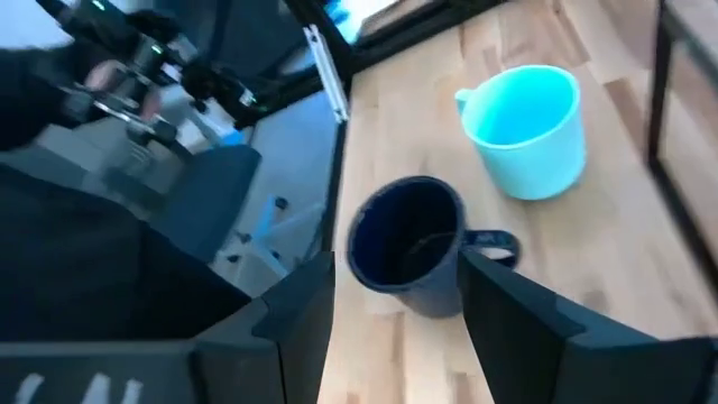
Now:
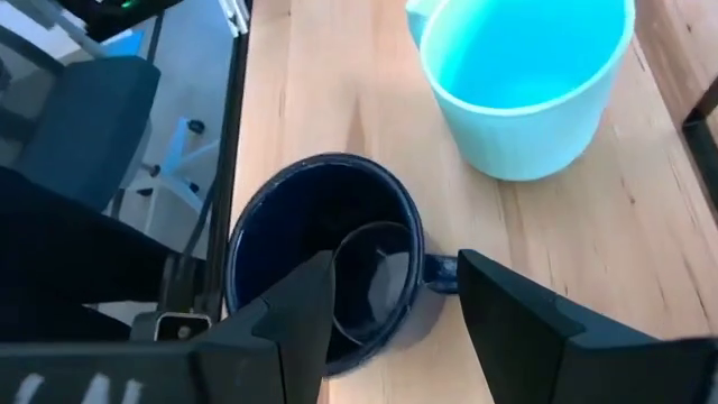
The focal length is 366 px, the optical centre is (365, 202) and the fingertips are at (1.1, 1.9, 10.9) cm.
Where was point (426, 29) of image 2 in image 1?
[465, 107]
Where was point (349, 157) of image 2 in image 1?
[426, 178]
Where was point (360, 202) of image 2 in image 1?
[430, 216]
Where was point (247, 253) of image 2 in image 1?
[356, 256]
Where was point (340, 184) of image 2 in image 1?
[418, 202]
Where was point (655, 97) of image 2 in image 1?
[626, 144]
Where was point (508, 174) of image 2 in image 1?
[527, 195]
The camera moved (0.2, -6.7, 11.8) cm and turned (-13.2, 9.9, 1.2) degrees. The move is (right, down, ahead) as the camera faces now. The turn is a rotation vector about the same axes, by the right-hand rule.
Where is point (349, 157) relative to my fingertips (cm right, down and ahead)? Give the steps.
Same point in image 1: (426, 178)
Lens distortion: small
With the camera's turn undone = (426, 178) rotated by (13.2, -9.9, -1.2) degrees = (362, 91)
Parallax in y = 91 - 157 = -66 px
Pixels from centre = 91 - 202 = -111 px
Depth = (focal length * move down - pixels from centre * move ahead) / parallax = (366 * (-6.7) - (-111) * 11.8) / (-66) = (-2452.2 - (-1309.8)) / (-66) = -1142.4 / (-66) = 17.3 cm
Right of the camera = (x - centre x) * depth / focal length = (349 - 365) * 17.3 / 366 = -0.8 cm
Down from the camera = (y - centre y) * depth / focal length = (157 - 202) * 17.3 / 366 = -2.1 cm
Offset = (right, down, depth) - fingertips = (-0.8, -2.1, 17.3) - (1.1, 1.9, 10.9) = (-1.9, -4.0, 6.4) cm
Between the fingers? no
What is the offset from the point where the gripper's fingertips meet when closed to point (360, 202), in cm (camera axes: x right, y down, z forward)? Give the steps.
Same point in image 1: (430, 216)
Lens distortion: small
With the camera's turn undone = (430, 216) rotated by (13.2, -9.9, -1.2) degrees = (366, 130)
Parallax in y = 130 - 202 = -72 px
Pixels from centre = 130 - 202 = -72 px
Depth = (focal length * move down - pixels from centre * move ahead) / parallax = (366 * (-6.7) - (-72) * 11.8) / (-72) = (-2452.2 - (-849.6)) / (-72) = -1602.6 / (-72) = 22.3 cm
Right of the camera = (x - centre x) * depth / focal length = (360 - 365) * 22.3 / 366 = -0.3 cm
Down from the camera = (y - centre y) * depth / focal length = (202 - 202) * 22.3 / 366 = 0.0 cm
Offset = (right, down, depth) - fingertips = (-0.3, 0.0, 22.3) - (1.1, 1.9, 10.9) = (-1.4, -1.9, 11.4) cm
Between the fingers? no
